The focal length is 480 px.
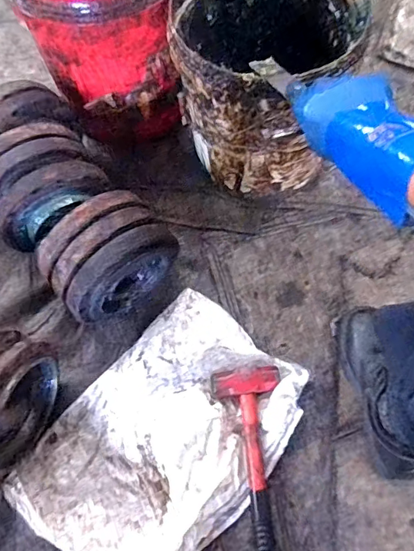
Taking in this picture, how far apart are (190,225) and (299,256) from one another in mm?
215

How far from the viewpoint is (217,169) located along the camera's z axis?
34.73 inches

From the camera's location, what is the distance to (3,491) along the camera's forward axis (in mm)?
732

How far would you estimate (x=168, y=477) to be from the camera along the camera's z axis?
73.1 cm

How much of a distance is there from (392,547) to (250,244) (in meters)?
0.524

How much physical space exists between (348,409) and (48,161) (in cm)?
63.3

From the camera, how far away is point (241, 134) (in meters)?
0.752

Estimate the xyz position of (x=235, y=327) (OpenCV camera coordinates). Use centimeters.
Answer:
(4.9, 8.7, 80.7)

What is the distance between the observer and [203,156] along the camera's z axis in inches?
35.47

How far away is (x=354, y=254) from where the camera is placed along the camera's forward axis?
87.8cm

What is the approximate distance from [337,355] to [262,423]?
170mm

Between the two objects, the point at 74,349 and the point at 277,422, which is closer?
the point at 277,422

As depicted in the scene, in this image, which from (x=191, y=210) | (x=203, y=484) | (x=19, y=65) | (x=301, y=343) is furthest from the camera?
(x=19, y=65)

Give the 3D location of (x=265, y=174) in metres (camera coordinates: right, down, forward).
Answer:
(0.105, -0.182, 0.845)

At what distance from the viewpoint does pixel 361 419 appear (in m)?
0.768

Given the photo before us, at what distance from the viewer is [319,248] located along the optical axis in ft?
2.894

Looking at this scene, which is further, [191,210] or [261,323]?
[191,210]

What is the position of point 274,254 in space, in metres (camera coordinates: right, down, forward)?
(0.126, -0.039, 0.883)

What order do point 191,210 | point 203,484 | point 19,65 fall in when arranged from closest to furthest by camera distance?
point 203,484, point 191,210, point 19,65

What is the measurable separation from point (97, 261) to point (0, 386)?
20.6cm

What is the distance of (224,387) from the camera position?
757 millimetres

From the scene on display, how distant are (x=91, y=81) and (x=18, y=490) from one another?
0.667 metres
